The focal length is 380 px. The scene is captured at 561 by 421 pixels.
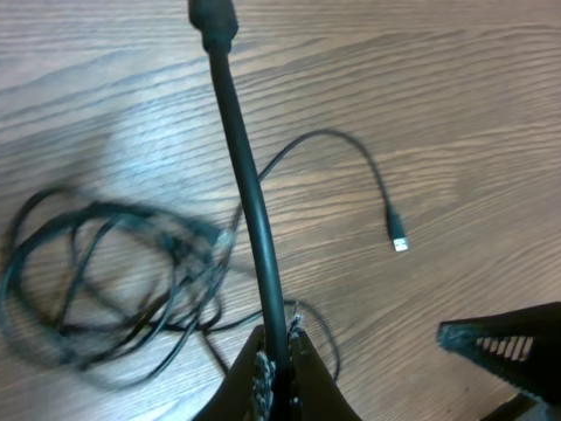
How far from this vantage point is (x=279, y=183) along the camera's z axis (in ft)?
1.14

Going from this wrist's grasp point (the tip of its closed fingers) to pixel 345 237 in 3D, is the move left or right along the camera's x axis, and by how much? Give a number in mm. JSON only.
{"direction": "right", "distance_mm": 65}

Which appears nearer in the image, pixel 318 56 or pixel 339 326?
pixel 318 56

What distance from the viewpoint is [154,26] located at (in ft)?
0.96

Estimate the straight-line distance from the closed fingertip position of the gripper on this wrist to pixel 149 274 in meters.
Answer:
0.23

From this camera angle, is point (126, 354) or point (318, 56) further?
point (318, 56)

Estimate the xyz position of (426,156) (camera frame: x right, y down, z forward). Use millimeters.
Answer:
(163, -61, 422)

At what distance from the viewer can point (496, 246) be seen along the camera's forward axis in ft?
1.59

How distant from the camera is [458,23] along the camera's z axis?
0.43 m

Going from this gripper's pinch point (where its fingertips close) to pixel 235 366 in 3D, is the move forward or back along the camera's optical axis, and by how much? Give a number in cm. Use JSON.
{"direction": "back", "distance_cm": 2.4}

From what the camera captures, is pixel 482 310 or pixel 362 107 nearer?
pixel 362 107

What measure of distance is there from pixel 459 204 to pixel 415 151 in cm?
9.5

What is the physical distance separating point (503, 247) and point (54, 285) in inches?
19.87

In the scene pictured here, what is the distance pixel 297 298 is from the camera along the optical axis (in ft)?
1.20

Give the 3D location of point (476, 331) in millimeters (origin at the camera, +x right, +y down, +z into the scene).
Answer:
(128, 79, 244)

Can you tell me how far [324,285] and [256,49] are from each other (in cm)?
22.8

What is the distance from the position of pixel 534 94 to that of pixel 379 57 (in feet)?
0.86

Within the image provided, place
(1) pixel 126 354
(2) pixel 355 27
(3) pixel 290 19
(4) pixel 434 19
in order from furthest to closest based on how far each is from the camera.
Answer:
1. (4) pixel 434 19
2. (2) pixel 355 27
3. (3) pixel 290 19
4. (1) pixel 126 354

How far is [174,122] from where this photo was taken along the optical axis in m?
0.30

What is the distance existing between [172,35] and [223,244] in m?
0.17

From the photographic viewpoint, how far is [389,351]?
419 mm

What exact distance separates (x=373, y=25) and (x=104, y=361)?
0.39 metres

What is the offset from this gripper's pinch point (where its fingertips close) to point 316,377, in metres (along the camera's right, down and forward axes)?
(0.006, -0.005, -0.029)

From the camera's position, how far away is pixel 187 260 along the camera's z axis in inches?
12.47

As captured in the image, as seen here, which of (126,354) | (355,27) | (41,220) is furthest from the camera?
(355,27)

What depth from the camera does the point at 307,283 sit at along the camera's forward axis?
368 mm

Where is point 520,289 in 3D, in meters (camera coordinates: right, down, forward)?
(0.329, 0.108, 0.512)
